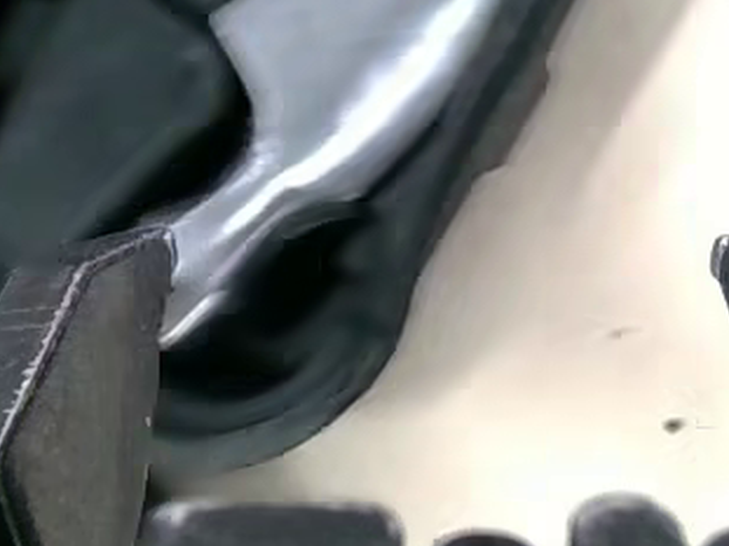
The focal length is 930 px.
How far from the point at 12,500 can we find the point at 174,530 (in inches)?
0.64

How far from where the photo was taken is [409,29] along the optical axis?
0.420 feet

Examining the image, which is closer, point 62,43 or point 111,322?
point 111,322

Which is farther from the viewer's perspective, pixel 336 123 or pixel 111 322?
pixel 336 123

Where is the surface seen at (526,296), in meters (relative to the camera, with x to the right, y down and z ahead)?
(0.025, 0.003, 0.141)

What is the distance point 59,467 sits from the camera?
0.068m

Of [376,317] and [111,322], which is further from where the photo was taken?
[376,317]

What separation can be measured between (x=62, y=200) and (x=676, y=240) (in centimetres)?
9.5

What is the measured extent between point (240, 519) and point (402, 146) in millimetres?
87

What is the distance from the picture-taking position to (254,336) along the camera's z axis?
0.465 feet

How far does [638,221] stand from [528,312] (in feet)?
0.070

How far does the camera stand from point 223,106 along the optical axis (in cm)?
13.9

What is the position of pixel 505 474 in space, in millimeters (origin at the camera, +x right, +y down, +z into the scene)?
(21, 31, 142)

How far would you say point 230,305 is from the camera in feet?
0.458

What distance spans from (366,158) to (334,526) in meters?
0.085

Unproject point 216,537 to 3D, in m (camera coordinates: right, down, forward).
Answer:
(-0.008, 0.014, 0.050)

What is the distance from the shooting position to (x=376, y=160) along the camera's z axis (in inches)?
5.17

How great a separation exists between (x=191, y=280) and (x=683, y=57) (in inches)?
3.16

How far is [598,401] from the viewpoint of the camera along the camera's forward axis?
138 millimetres

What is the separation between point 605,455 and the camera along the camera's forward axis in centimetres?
13.8

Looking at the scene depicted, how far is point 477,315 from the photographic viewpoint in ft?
0.471
